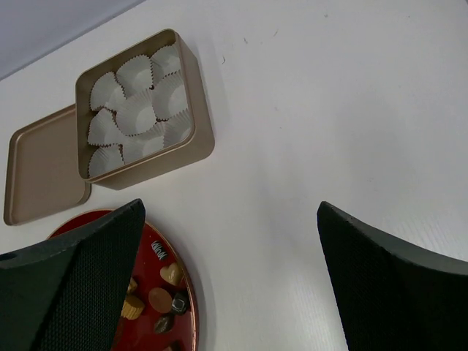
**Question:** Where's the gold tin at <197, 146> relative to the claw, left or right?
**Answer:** left

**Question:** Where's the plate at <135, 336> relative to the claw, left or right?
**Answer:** left

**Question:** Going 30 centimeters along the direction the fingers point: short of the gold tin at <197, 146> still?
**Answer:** nope

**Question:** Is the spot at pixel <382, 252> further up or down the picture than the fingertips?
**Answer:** down

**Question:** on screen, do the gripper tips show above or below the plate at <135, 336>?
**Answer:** above

